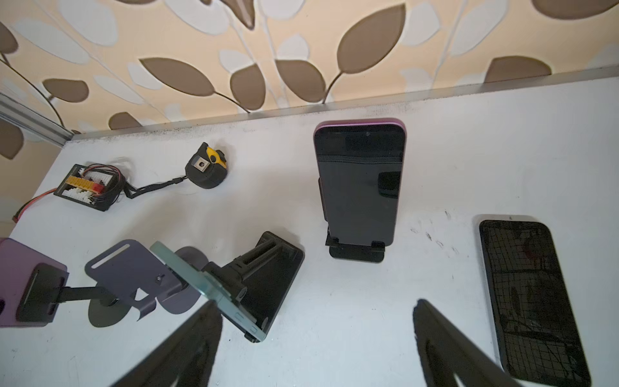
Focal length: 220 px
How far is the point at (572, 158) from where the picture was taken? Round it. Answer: It's roughly 28cm from the lens.
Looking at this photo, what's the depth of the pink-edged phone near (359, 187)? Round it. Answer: Roughly 20cm from the viewpoint.
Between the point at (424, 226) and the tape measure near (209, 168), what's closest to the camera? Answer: The point at (424, 226) is closer.
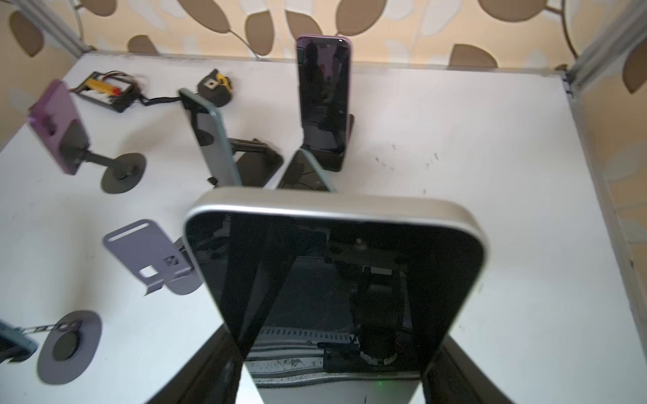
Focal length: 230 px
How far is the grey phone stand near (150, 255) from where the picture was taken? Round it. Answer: It's roughly 27cm from the lens.
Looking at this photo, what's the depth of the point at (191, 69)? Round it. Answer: Roughly 53cm from the viewpoint.
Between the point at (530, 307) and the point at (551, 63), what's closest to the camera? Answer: The point at (530, 307) is closer.
